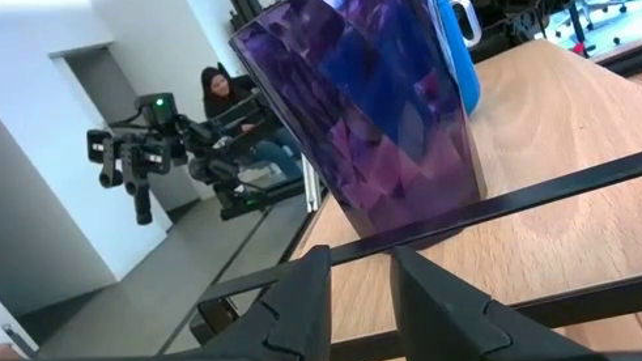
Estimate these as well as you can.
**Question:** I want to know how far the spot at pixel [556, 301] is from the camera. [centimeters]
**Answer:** Looks like 13.3 centimeters.

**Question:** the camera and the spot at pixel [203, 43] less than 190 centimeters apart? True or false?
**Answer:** False.

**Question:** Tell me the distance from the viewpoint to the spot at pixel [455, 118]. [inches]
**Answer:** It's about 7.0 inches away.

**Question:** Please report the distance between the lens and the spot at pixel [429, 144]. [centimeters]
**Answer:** Depth: 17.6 centimeters.

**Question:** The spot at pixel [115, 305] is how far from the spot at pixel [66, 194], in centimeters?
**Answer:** Looks like 106.4 centimeters.

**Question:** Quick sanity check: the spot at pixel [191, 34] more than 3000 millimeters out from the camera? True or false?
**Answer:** True.

